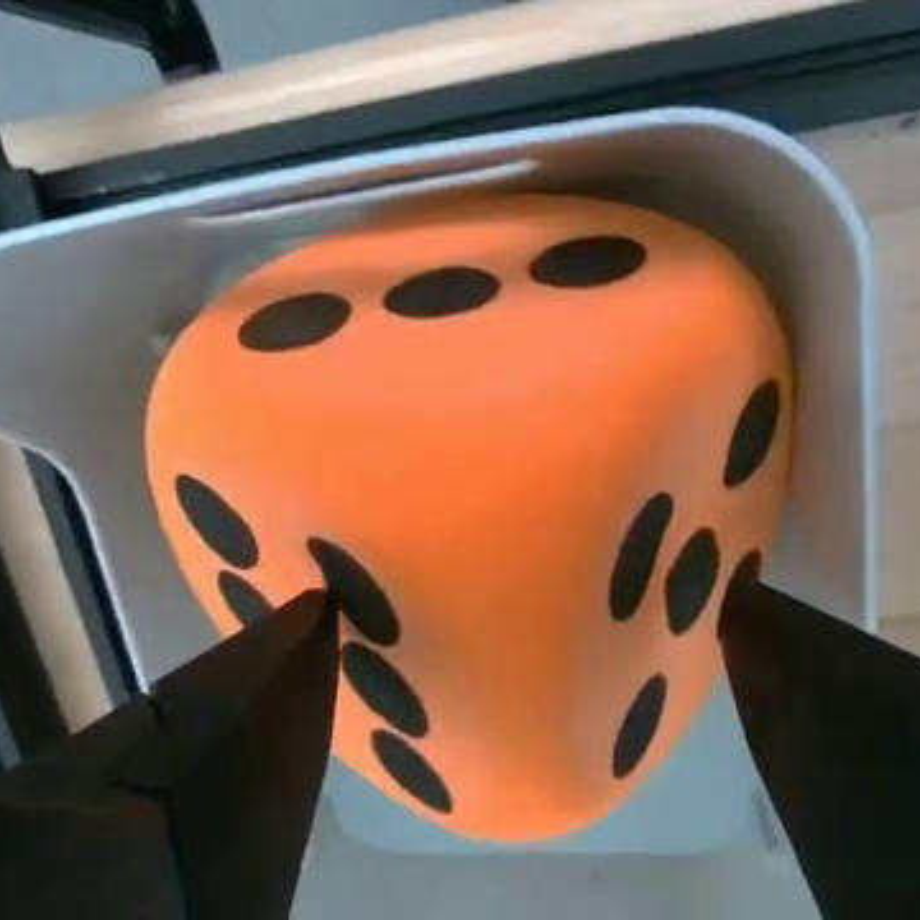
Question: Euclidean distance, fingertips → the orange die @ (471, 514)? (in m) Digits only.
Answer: 0.025

